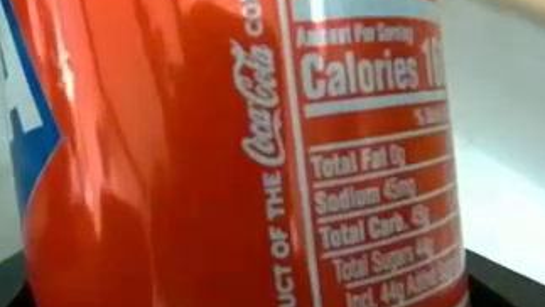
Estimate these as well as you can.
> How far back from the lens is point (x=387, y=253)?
Approximately 64 mm.
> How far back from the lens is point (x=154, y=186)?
Approximately 59 mm.
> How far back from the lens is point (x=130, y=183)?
Approximately 59 mm.
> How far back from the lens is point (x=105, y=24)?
Approximately 59 mm.
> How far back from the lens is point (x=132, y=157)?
Approximately 59 mm.
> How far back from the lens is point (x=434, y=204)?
Approximately 70 mm.
